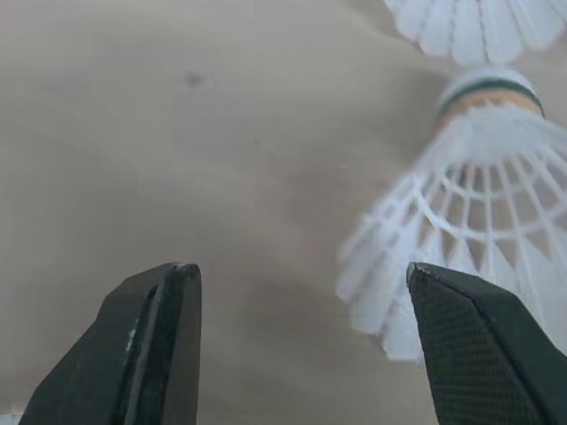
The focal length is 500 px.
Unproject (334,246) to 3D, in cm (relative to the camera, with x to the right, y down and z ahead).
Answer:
(1.2, 0.8, 11.7)

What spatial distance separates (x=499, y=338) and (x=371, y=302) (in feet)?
0.13

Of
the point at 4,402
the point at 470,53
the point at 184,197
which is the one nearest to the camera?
the point at 4,402

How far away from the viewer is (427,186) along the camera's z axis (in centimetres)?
13.2

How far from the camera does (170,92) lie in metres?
0.14

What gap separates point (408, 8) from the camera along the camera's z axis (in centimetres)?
16.2

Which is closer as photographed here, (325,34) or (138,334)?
(138,334)

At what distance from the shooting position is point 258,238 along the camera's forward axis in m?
0.12

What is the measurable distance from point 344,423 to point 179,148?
0.257 feet

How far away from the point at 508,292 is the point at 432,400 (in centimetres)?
2.6

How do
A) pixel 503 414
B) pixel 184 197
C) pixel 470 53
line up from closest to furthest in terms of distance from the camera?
pixel 503 414 < pixel 184 197 < pixel 470 53

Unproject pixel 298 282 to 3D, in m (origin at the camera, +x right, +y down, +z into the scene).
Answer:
(0.003, 0.016, 0.111)

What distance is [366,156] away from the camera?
0.13m

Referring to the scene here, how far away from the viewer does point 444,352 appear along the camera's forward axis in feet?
0.28

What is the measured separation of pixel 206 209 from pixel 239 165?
0.02m

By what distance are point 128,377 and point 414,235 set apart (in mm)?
85

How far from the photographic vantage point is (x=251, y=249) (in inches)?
4.51

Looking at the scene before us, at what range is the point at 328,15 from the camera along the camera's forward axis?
163 millimetres

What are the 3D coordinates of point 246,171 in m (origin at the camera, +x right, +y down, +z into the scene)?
(-0.010, -0.010, 0.127)

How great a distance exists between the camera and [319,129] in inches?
5.41

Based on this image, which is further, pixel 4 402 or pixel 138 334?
pixel 4 402

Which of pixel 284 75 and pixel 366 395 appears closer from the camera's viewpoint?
pixel 366 395

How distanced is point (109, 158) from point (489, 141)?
0.10 meters
